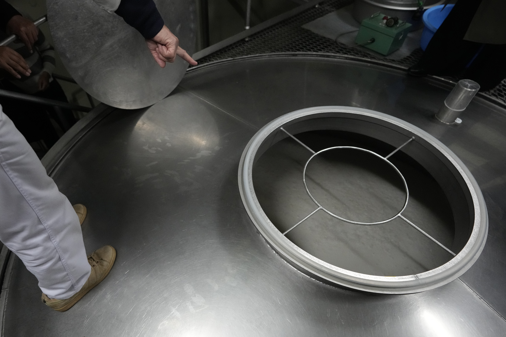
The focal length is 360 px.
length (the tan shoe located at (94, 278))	0.25 meters
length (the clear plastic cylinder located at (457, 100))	0.21 meters
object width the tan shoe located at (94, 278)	0.09 meters
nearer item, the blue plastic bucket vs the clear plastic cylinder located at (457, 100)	the clear plastic cylinder
